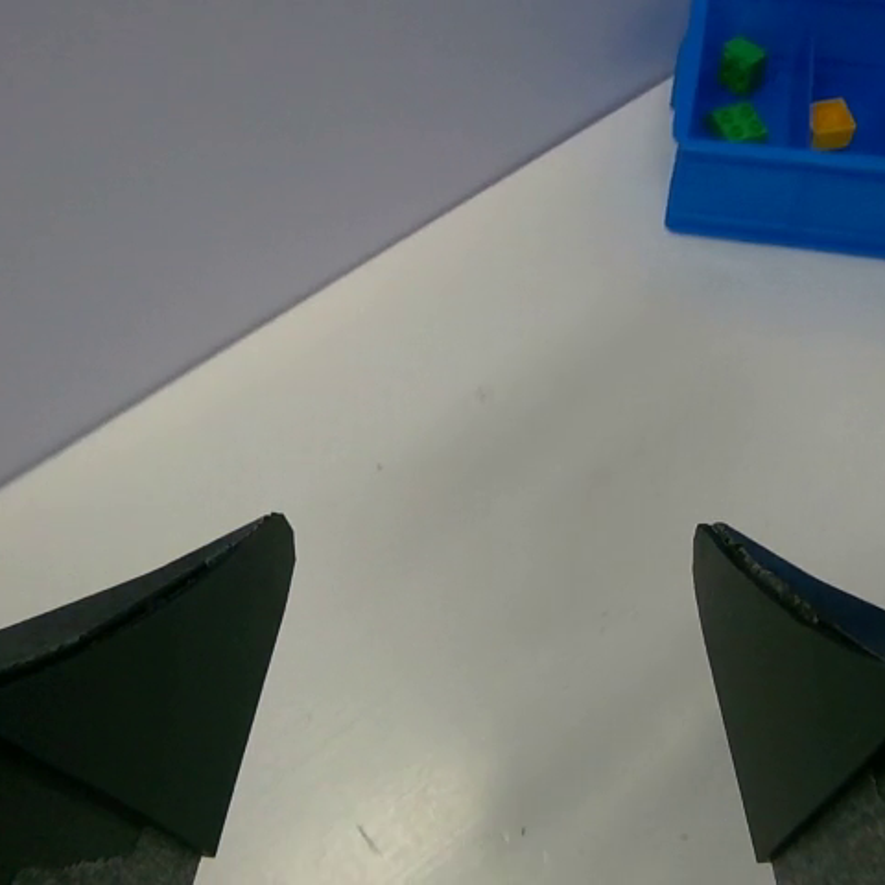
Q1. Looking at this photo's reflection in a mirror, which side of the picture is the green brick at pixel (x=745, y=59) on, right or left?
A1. Left

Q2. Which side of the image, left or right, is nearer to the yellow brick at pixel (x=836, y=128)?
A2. Right

